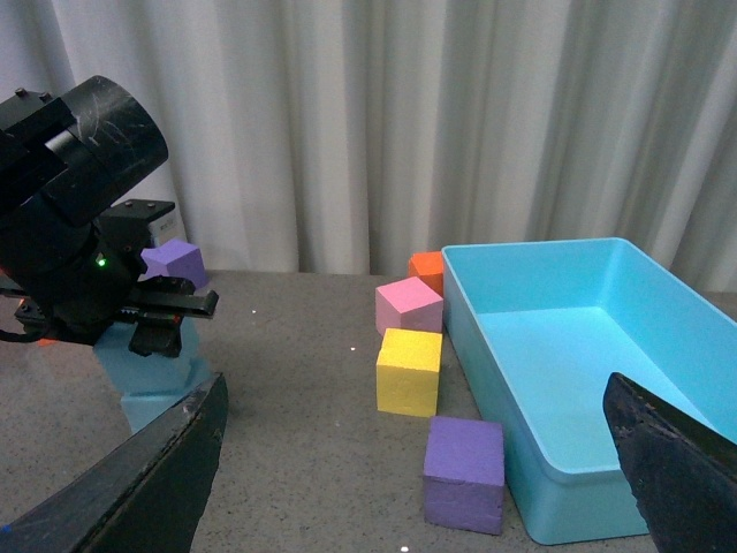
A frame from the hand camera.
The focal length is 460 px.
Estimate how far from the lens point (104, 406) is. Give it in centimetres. 47 centimeters
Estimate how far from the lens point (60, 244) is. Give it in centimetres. 26 centimeters
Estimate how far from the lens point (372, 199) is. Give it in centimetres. 70 centimeters
